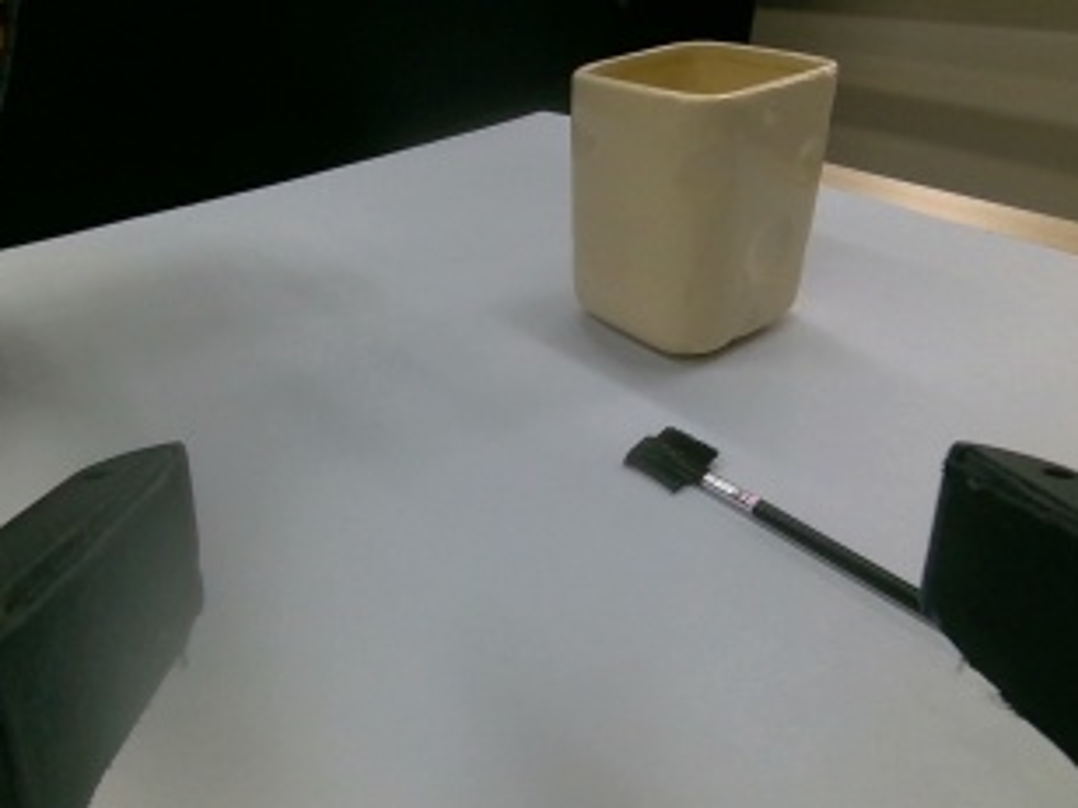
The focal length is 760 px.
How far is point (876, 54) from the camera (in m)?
1.386
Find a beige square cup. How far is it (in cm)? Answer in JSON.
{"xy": [701, 113], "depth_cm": 26.1}
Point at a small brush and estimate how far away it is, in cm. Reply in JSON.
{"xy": [670, 456], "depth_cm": 27.0}
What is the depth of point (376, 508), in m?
0.264
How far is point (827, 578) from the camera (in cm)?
22.5
